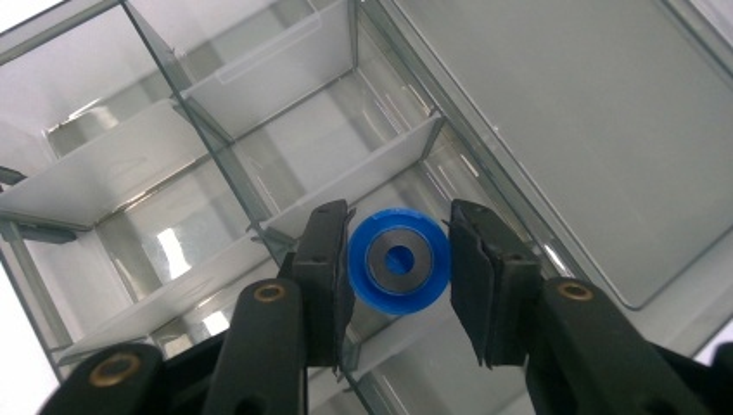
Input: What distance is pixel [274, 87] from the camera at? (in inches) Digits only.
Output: 5.4
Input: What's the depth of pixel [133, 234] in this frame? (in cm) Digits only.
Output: 14.8
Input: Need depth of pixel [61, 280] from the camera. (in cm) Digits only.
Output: 14.5
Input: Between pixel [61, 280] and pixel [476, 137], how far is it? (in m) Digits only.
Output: 0.172
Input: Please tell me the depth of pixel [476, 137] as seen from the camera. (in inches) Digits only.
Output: 5.9
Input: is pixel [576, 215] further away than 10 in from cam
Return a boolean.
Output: False
